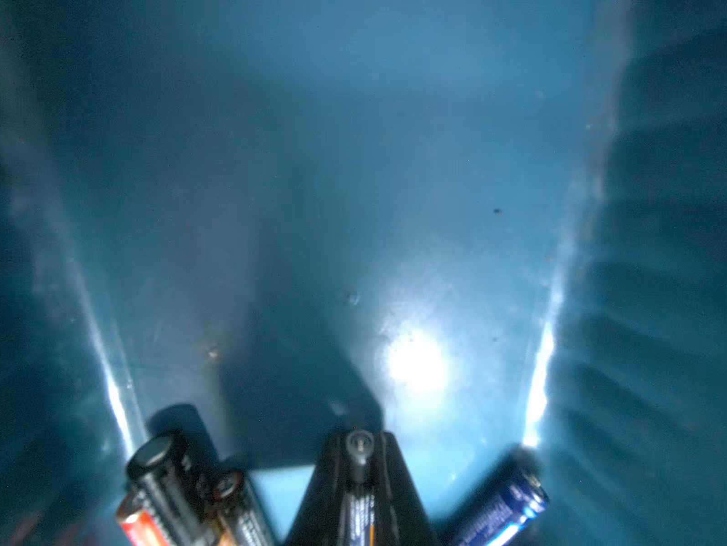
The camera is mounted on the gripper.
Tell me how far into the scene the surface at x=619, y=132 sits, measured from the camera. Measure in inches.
2.9
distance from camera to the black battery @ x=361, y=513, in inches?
3.3
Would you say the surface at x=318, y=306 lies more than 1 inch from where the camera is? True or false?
True
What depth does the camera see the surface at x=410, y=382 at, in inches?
3.7
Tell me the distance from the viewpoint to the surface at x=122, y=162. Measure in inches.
2.6
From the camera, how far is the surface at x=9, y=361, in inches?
2.6
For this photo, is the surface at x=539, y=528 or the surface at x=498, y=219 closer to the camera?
surface at x=498, y=219
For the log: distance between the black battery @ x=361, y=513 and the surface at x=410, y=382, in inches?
1.4
